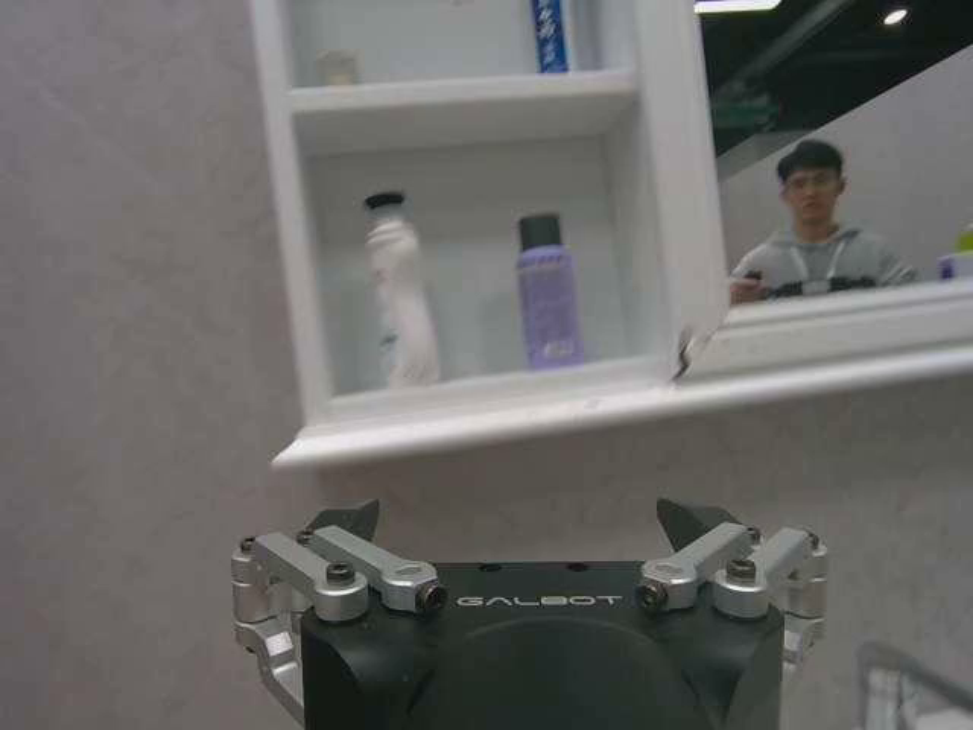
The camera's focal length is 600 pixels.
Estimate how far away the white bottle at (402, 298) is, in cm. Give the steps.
True span ≈ 14.6 cm
Edge pixels: (388, 193), (415, 385)
Apparent span = √((415 − 388)² + (385 − 193)²) = 194 px
Distance = focal length × true span ÷ apparent span = 600 × 14.6 ÷ 194 = 45.2 cm
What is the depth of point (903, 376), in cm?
48.4
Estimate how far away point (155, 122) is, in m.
0.518
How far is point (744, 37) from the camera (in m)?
0.528
